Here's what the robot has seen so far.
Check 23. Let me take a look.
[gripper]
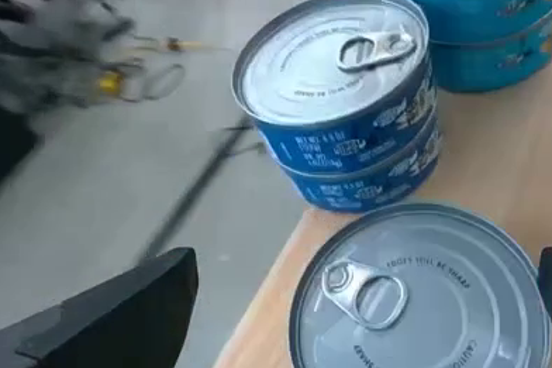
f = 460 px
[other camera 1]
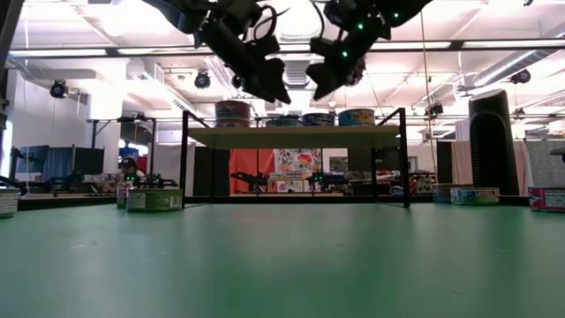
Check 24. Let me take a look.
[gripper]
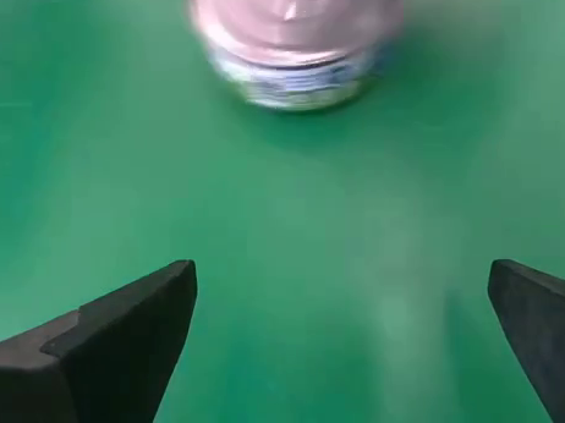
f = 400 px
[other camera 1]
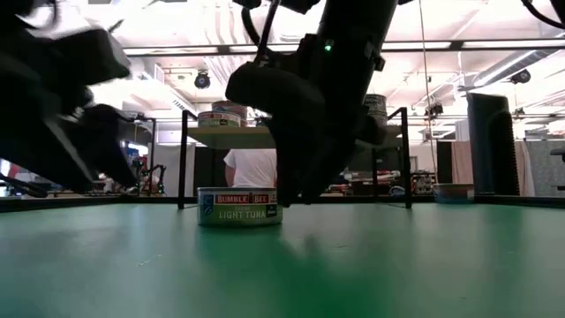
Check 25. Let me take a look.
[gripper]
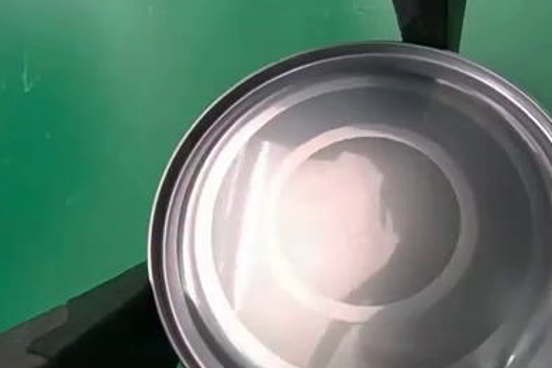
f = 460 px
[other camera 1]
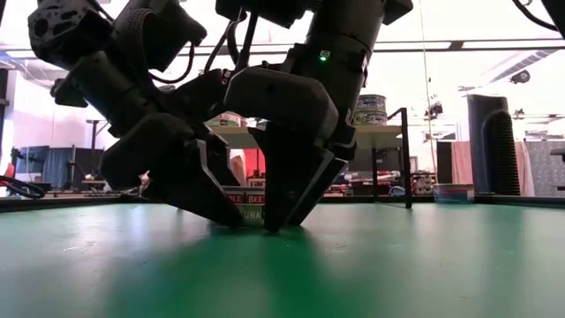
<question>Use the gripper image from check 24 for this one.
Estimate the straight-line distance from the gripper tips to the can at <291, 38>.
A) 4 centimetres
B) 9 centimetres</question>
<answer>B) 9 centimetres</answer>
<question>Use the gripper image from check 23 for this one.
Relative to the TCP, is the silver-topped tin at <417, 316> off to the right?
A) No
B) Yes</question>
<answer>B) Yes</answer>
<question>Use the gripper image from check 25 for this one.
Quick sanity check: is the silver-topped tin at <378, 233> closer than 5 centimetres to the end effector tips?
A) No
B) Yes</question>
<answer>B) Yes</answer>
